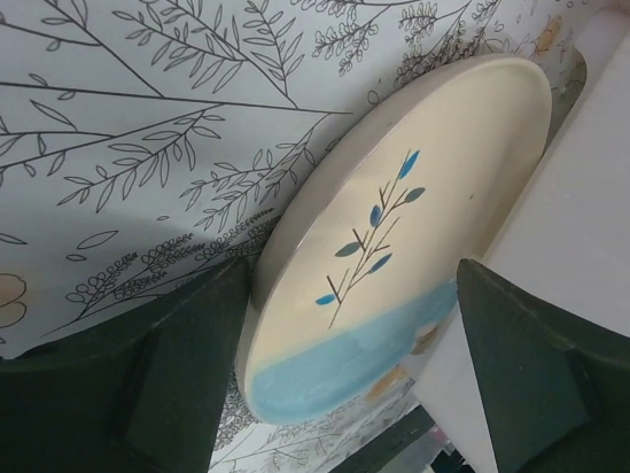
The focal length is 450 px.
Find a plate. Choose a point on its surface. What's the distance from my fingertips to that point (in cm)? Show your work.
Where the fingertips would meet: pixel (350, 266), depth ≈ 14.9 cm
Plate: pixel (413, 193), depth ≈ 19.5 cm
Ahead = object depth - fingertip depth = 19.5 - 14.9 = 4.6 cm
Right of the fingertips ≈ 2.7 cm
Down from the fingertips ≈ -2.6 cm
Total distance = √(ahead² + right² + down²) = √(4.6² + 2.7² + (-2.6)²) = 5.9 cm
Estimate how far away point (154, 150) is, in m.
0.10
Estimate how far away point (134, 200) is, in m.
0.11
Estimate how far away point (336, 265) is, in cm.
18.5
